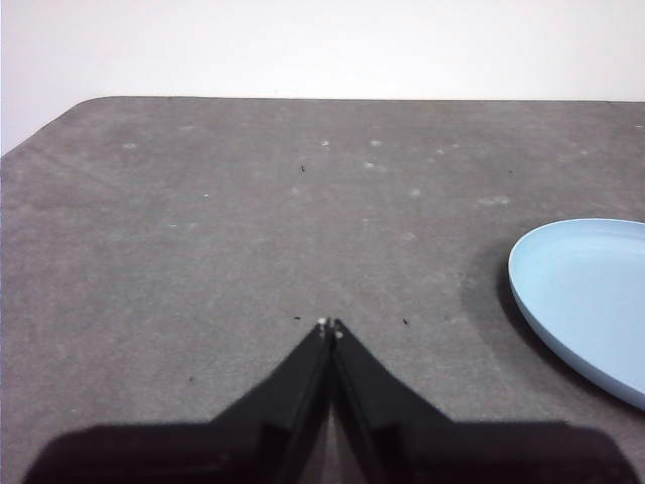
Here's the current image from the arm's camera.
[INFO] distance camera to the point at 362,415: 8.1 cm.
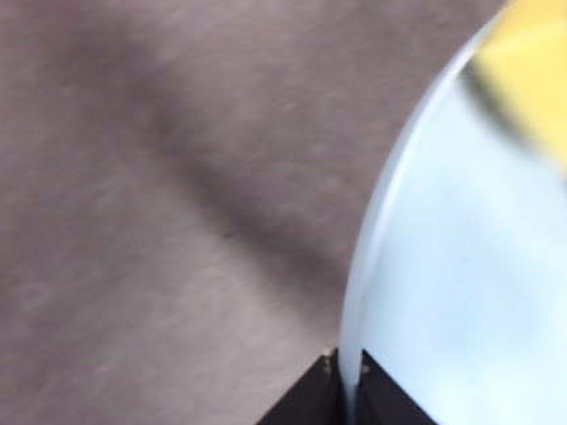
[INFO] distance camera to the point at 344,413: 11.7 cm.
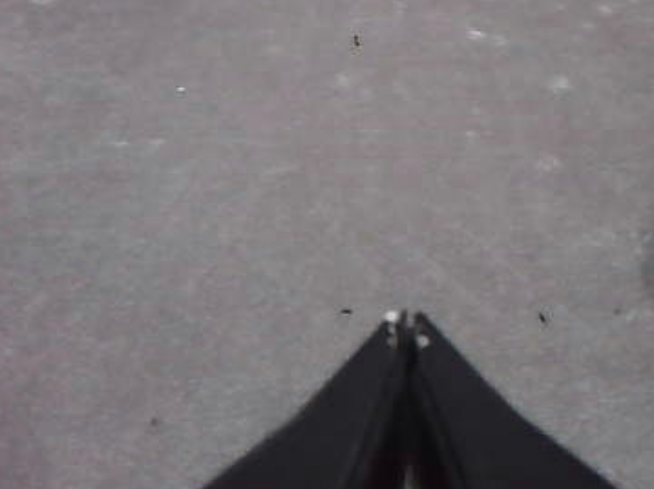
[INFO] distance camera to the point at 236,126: 42.1 cm.
